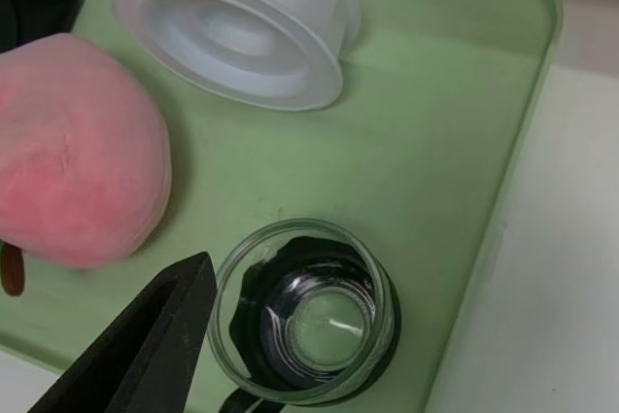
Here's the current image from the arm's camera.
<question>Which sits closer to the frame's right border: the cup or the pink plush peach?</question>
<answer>the cup</answer>
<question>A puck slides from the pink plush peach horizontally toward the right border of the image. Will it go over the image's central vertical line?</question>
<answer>yes</answer>
